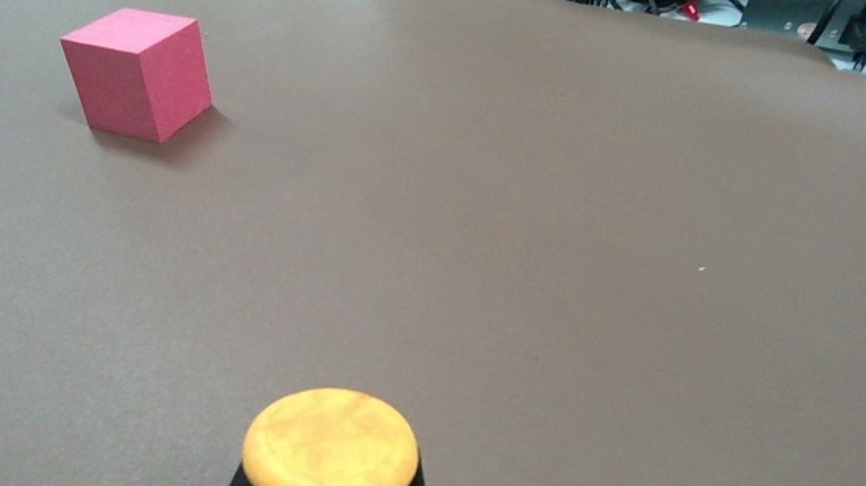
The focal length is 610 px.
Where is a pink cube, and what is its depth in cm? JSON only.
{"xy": [138, 61], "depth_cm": 34.5}
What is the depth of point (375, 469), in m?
0.12
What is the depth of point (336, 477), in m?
0.12
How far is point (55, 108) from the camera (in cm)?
41.7
